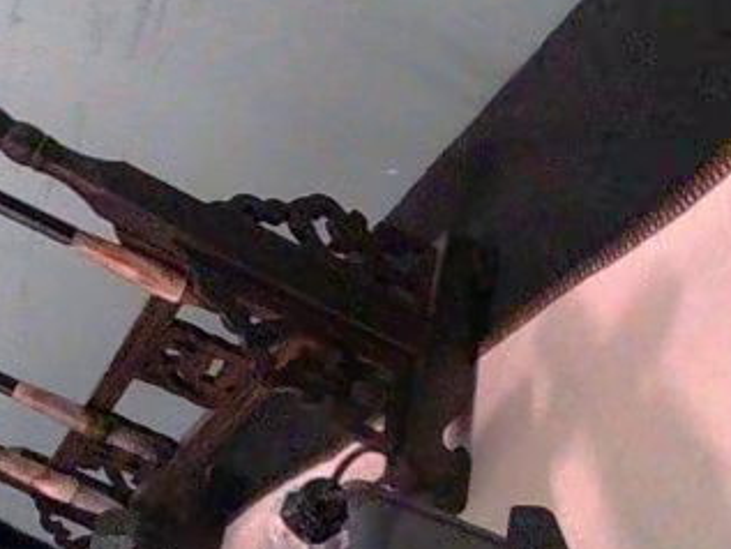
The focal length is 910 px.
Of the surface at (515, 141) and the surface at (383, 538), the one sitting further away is the surface at (515, 141).
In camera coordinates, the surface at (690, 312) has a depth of 215 millimetres.
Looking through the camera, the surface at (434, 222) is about 426 millimetres away.
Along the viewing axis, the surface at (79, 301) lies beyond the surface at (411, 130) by 193 millimetres.
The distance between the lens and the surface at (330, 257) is 301 millimetres.
